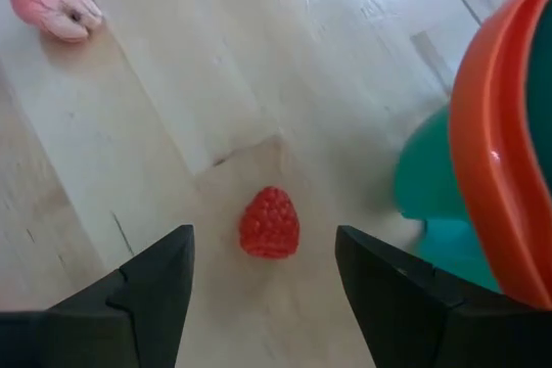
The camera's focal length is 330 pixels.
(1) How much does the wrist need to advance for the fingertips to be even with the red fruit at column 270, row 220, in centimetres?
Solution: Approximately 1.4 centimetres
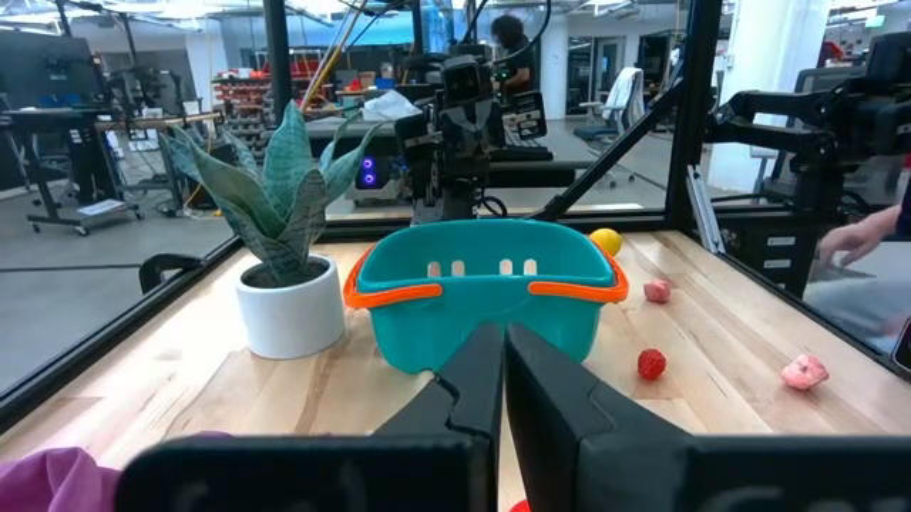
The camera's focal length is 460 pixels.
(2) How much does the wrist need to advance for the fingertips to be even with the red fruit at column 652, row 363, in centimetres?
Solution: Approximately 25.6 centimetres
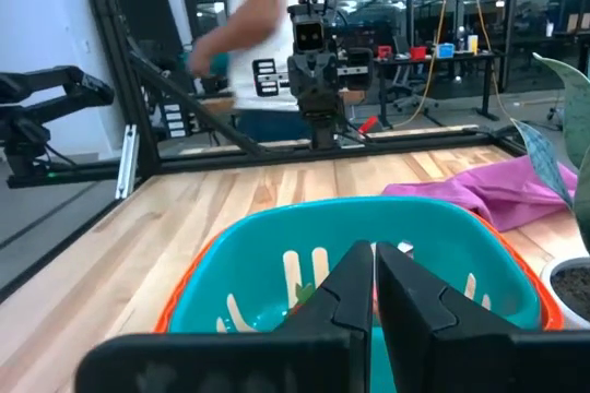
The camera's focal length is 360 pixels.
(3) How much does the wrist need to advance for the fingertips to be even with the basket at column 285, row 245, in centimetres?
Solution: Approximately 18.7 centimetres
